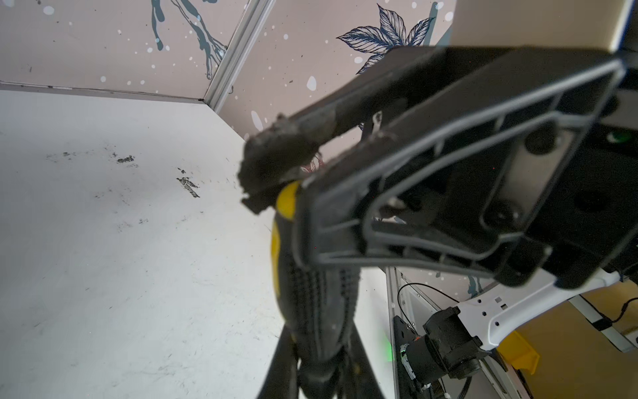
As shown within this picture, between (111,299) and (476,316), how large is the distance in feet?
1.59

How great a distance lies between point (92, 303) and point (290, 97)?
1.919 ft

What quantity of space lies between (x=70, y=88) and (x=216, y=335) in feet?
1.54

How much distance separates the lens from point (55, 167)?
27.0 cm

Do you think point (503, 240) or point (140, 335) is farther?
point (140, 335)

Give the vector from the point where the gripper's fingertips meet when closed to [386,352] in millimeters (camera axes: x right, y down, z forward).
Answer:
(134, 233, 337)

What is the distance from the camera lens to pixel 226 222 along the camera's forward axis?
390 mm

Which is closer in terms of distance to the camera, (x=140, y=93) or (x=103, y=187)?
(x=103, y=187)

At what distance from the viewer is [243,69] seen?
66.6cm

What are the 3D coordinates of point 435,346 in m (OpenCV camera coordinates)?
(0.208, 0.251, 0.396)

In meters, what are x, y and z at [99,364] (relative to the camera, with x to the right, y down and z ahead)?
(-0.184, 0.134, 0.189)

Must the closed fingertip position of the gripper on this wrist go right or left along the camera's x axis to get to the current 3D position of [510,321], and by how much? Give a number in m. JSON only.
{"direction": "right", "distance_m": 0.281}

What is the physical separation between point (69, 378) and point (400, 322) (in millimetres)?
531

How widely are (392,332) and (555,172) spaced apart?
52.7 cm

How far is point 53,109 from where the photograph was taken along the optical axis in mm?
320

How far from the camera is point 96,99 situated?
0.39 metres

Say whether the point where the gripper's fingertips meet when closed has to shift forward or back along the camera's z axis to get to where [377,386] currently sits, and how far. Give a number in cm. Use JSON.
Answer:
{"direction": "back", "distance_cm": 3.8}

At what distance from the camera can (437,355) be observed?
39.4 centimetres

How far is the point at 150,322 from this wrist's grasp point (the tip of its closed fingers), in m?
0.23

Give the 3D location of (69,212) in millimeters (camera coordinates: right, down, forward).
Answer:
(-276, 19, 248)

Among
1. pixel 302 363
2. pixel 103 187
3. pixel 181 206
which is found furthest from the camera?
pixel 181 206

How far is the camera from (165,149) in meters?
0.41

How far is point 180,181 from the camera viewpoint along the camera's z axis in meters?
0.39

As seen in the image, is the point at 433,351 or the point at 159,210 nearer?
the point at 159,210

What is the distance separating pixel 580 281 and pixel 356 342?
7.4cm

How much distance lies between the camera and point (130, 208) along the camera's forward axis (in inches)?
11.70

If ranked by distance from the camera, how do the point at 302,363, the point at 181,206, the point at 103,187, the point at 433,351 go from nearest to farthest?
the point at 302,363, the point at 103,187, the point at 181,206, the point at 433,351
